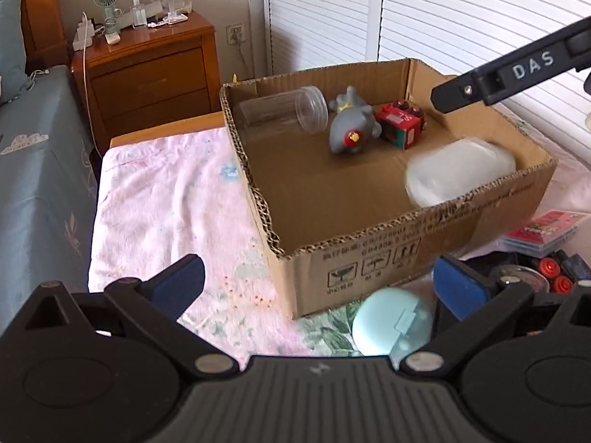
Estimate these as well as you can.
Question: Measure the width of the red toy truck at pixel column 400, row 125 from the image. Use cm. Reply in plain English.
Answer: About 5.6 cm, judging by the image.

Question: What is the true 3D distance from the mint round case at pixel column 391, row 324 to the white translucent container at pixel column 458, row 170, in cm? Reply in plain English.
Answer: Looks like 14.0 cm.

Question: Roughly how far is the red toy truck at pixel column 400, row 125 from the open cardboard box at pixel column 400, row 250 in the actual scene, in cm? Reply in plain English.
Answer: ~17.3 cm

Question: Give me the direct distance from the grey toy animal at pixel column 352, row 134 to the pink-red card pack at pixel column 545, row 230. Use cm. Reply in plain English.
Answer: Roughly 20.2 cm.

